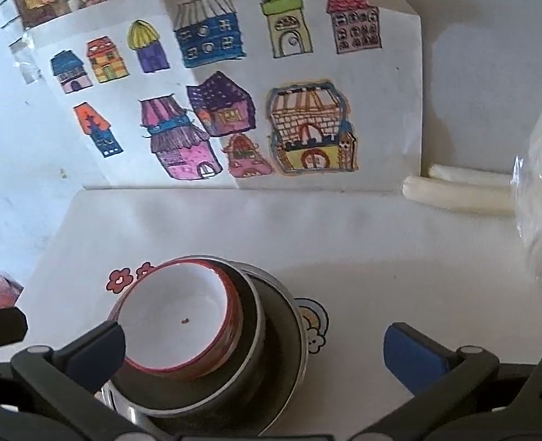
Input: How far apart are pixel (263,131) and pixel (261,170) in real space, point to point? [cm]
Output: 4.9 cm
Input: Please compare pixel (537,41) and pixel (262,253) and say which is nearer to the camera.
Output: pixel (537,41)
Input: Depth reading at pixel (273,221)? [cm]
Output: 38.5 cm
